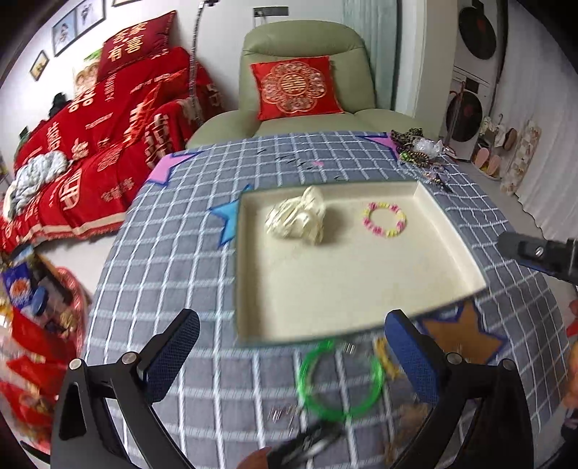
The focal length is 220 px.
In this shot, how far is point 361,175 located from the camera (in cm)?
37.8

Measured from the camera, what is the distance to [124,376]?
0.051m

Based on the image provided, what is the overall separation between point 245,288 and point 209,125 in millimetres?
777

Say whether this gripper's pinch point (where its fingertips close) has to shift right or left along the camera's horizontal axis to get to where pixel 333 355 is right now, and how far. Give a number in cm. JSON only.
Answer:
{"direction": "right", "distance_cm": 4.0}

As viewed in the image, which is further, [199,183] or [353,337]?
[199,183]

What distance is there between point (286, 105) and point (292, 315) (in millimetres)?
998

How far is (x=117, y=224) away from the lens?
39.19 inches

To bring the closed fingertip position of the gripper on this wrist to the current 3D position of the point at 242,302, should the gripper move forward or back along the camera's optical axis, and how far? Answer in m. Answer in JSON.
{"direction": "forward", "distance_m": 0.082}

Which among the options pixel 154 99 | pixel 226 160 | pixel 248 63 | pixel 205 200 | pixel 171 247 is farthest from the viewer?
pixel 248 63

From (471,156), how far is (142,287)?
2.495 meters

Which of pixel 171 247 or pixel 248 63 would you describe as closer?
pixel 171 247

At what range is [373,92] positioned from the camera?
40.36 inches

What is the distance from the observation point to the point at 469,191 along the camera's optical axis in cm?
36.2

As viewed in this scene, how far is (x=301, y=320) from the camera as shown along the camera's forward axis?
0.701 feet

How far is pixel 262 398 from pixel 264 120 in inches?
42.26

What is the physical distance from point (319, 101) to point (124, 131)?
1286mm

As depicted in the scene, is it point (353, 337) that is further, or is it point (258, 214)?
point (258, 214)

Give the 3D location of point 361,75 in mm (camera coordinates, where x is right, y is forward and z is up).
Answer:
(399, 944, 973)

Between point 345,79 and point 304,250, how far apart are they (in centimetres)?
116.3

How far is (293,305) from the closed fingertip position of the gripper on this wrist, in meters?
0.097

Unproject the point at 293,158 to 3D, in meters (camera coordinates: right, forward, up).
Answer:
(0.005, 0.423, 0.178)

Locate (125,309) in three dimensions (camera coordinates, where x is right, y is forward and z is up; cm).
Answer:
(-21.4, 22.1, -8.1)

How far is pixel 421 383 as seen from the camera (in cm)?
6.2

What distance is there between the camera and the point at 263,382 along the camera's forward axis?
0.177 metres

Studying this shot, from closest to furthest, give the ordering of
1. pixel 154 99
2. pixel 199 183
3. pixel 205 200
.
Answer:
pixel 205 200 < pixel 199 183 < pixel 154 99

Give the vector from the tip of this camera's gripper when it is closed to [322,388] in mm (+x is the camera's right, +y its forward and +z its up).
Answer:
(28, 40, -93)

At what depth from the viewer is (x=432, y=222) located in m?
0.294
